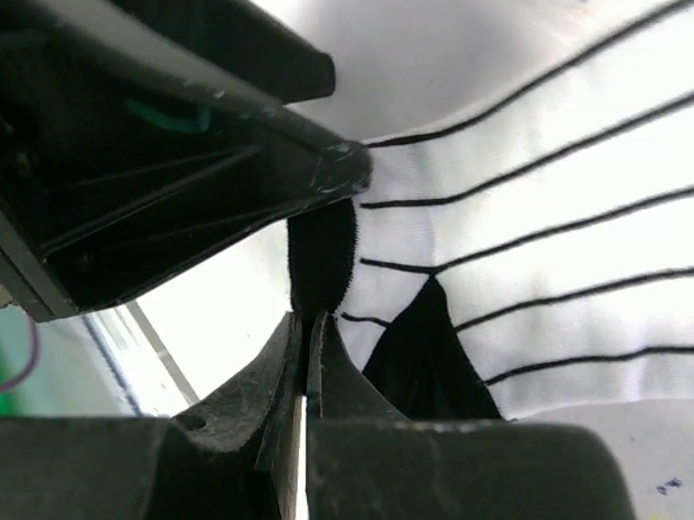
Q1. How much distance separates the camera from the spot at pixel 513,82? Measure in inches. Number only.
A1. 5

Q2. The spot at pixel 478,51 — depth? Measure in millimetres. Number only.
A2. 131

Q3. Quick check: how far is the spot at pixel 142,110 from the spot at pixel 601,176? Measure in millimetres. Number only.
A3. 99

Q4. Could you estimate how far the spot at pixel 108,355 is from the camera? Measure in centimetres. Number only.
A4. 37

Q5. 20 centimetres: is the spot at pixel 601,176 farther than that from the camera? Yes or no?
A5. no

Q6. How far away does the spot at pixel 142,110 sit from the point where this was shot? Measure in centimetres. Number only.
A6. 10

